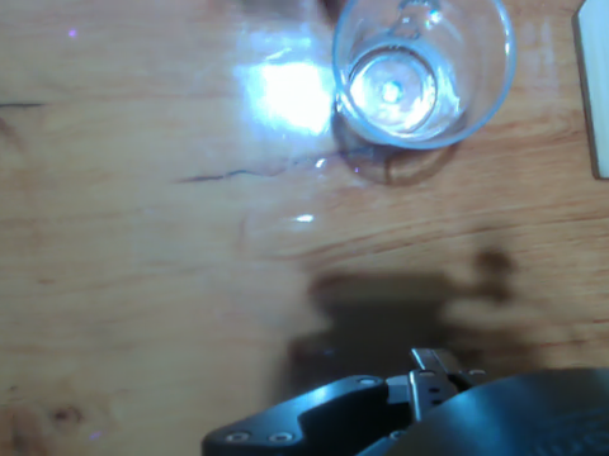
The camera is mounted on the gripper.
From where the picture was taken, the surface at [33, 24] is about 41.0 cm away.
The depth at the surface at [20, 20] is 41.0 cm.
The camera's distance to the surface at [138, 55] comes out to 41.1 cm.
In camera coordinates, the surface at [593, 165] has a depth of 41.3 cm.
